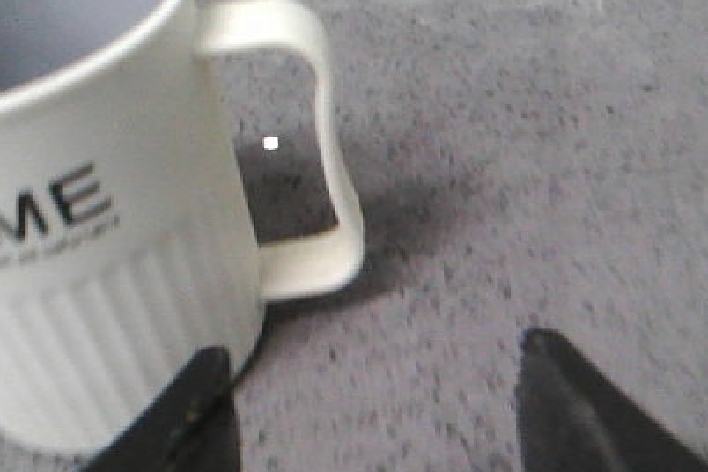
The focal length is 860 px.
Projected onto the approach axis, the distance from the fingertips to the cup near (23, 157) comes to 1.4 inches.
Measured left/right from the fingertips, the cup near (23, 157) sits 2.3 inches to the left.
